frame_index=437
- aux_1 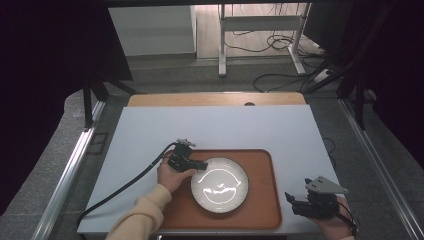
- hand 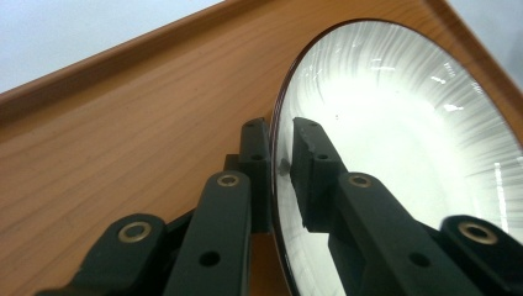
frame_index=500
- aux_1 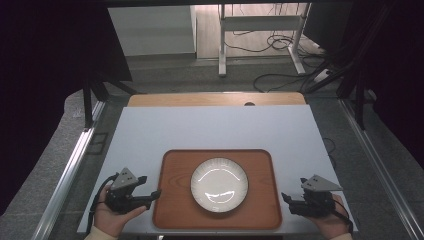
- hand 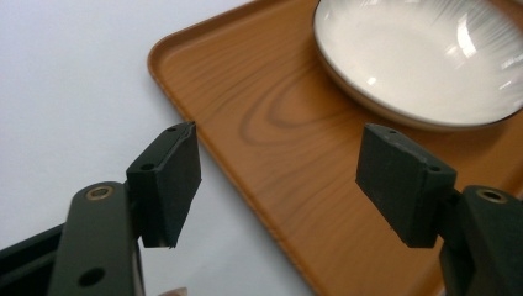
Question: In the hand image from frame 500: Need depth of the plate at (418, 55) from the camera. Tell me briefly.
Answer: It's roughly 25.8 centimeters from the lens.

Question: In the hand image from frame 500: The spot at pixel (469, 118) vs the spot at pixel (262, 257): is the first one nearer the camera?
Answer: no

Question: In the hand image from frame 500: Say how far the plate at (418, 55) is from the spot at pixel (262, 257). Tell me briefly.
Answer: Looks like 23.8 centimeters.

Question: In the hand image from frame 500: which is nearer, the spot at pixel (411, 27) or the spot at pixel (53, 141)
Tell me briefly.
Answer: Going with the spot at pixel (53, 141).

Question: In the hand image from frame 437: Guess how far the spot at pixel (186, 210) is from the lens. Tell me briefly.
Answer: That's 10.8 centimeters.

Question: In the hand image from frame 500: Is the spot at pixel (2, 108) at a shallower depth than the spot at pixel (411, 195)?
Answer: no

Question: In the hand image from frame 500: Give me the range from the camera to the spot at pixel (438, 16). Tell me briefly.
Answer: Estimated at 26.7 centimeters.

